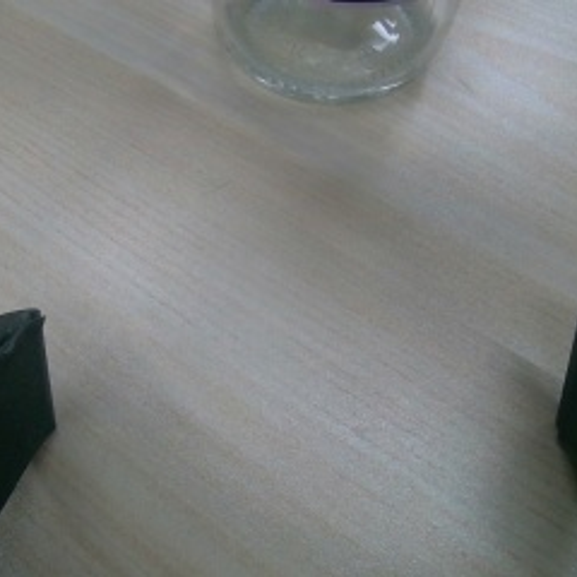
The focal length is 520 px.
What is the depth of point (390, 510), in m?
0.092
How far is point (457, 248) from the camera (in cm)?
11.5
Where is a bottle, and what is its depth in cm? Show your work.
Location: (330, 51)
Endpoints: (229, 50), (436, 50)
Span in the image = 436 - 229 = 207 px
Actual span: about 5.7 cm
Depth = focal length * actual span / span in the image = 520 * 5.7 / 207 = 14.3 cm
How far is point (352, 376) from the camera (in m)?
0.102
